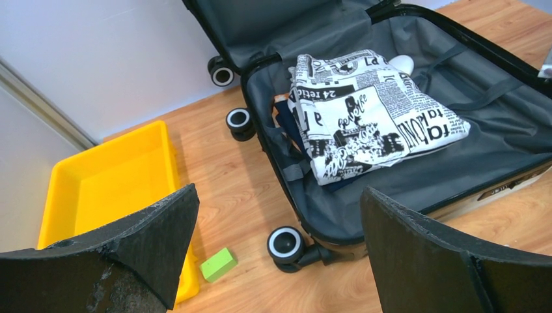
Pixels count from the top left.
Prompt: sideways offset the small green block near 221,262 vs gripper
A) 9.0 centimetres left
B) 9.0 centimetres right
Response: A

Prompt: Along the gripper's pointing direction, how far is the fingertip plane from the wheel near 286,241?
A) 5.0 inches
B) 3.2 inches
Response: B

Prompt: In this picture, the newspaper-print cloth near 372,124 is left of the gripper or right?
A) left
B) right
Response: B

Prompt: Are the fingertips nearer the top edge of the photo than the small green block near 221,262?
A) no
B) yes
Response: B

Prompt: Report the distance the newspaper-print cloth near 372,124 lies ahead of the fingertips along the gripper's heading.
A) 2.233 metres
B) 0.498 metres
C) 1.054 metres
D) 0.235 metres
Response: D

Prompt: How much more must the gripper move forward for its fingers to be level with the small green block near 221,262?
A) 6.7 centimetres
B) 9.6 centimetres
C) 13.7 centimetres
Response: A

